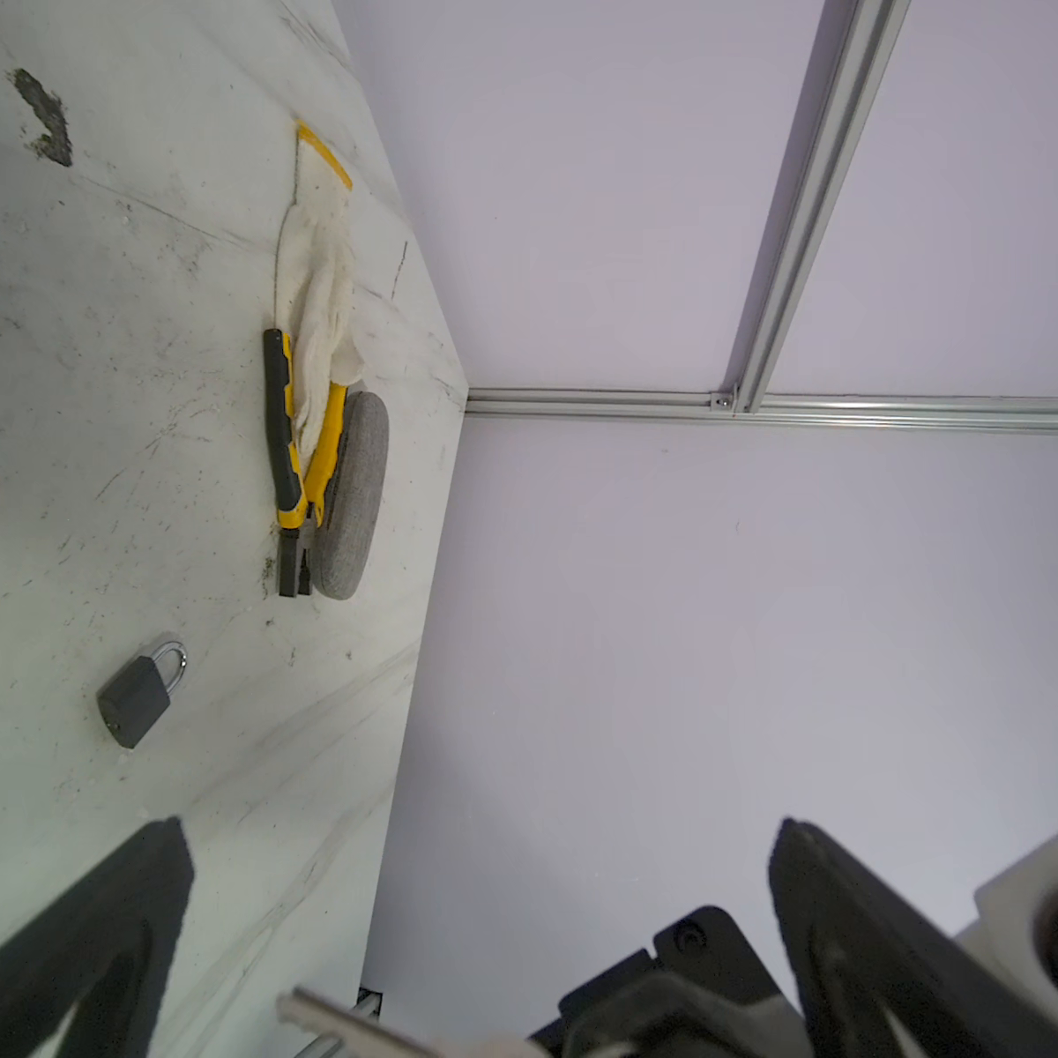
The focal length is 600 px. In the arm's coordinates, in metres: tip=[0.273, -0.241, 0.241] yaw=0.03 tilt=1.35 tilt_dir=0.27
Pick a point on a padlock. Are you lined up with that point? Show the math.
Padlock: pixel (141, 697)
Spot straight below the gripper: left of the picture
Offset right in the picture: about 0.149 m
Offset up in the picture: about -0.077 m
Picture right, in the arm's axes = (cos(yaw), sin(yaw)) = (cos(0.03), sin(0.03)) = (1.000, 0.030)
Picture up, in the arm's axes = (-sin(yaw), cos(yaw)) = (-0.030, 1.000)
Move = offset right * picture right + offset up * picture up = 0.149 * (1.000, 0.030) + (-0.077) * (-0.030, 1.000) = (0.151, -0.073) m
Target = tip + move = (0.273, -0.241) + (0.151, -0.073) = (0.424, -0.314) m
Distance to move = sqrt(0.151^2 + (-0.073)^2) = 0.168 m
Lined up (within 0.02 m)? 0.168 >= 0.02, so no
